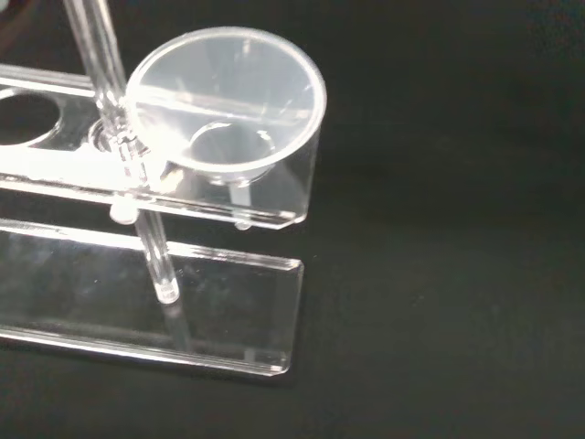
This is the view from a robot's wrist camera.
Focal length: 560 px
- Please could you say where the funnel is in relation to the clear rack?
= The funnel is resting in the top shelf of the rack, at its right end.
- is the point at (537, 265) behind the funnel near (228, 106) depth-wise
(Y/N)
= Y
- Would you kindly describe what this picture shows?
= A translucent plastic funnel sits in a clear plastic rack, beside a clear rod, against a dark surface.
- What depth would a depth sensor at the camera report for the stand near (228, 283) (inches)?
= 17.8
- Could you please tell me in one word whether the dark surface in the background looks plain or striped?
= Plain
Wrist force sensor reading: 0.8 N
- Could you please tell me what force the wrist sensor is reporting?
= 0.8 N
